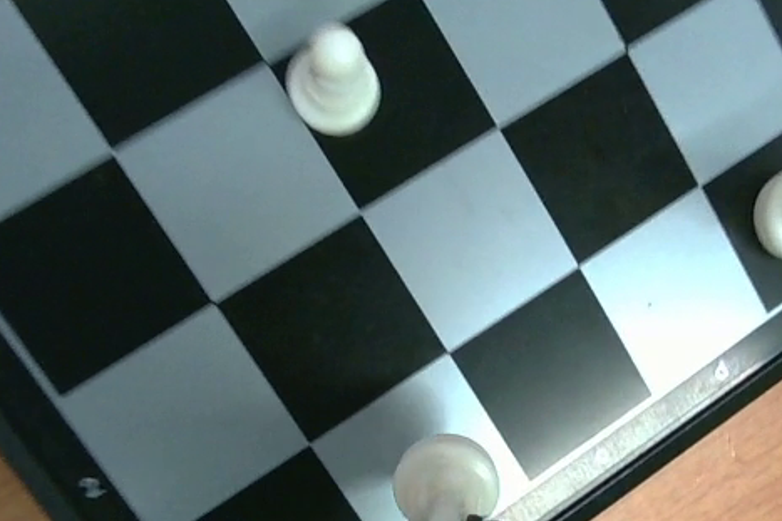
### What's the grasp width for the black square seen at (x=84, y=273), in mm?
About 31mm.

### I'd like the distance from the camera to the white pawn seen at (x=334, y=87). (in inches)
The camera is 4.3in from the white pawn seen at (x=334, y=87).

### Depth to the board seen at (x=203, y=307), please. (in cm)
The board seen at (x=203, y=307) sits about 11.9cm away.

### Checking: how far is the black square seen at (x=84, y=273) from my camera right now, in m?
Estimated at 0.115m.

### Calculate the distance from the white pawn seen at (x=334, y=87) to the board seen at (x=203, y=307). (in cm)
Around 4.5cm, point to point.

